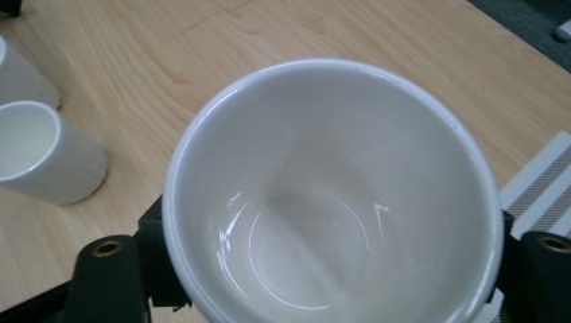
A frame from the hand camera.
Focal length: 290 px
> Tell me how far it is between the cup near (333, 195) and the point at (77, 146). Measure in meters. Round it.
0.21 m or so.
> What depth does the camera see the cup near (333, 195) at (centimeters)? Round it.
About 11 cm.
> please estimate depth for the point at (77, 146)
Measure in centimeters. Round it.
The depth is 22 cm.
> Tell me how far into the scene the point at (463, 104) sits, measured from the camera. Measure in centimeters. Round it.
Close to 30 cm.
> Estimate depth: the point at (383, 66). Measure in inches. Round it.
Roughly 13 in from the viewpoint.
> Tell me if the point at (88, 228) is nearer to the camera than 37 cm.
Yep
